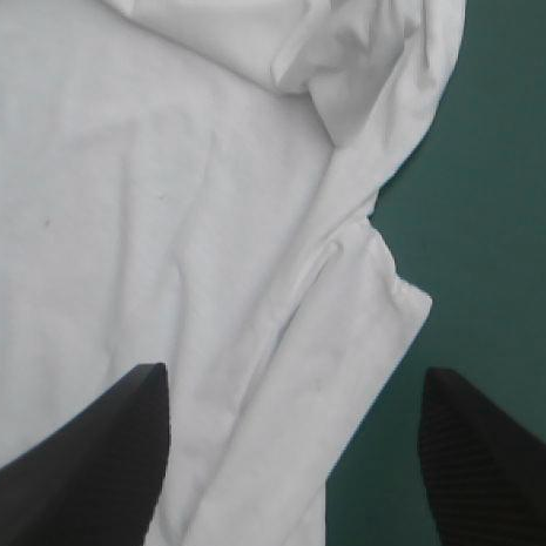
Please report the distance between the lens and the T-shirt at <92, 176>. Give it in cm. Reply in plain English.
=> That's 36.7 centimetres.
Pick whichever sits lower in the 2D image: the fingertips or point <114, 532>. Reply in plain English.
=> In the 2D image, point <114, 532> appears lower than the fingertips.
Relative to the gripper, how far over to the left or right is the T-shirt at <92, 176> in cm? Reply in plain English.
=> It comes to 12.6 centimetres to the left.
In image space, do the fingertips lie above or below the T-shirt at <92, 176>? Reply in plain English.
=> The fingertips appear below the T-shirt at <92, 176> in the frame.
